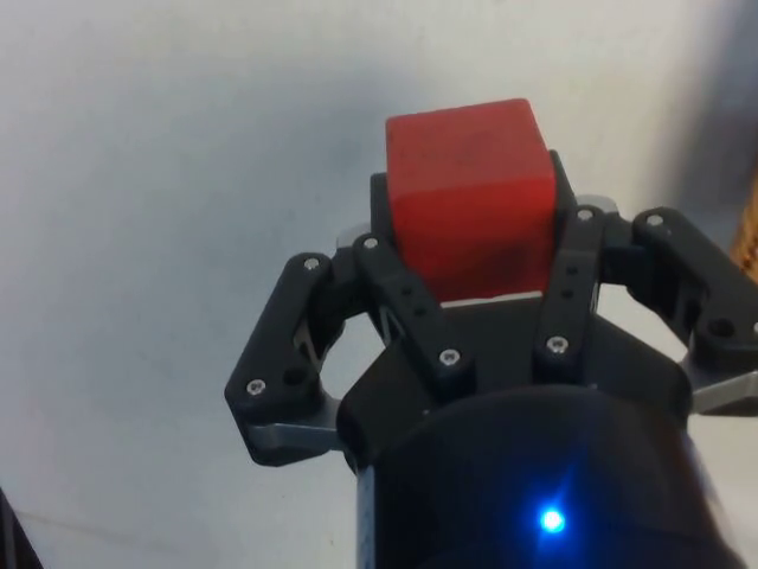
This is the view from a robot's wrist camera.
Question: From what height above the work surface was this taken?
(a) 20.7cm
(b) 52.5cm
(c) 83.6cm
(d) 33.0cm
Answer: d

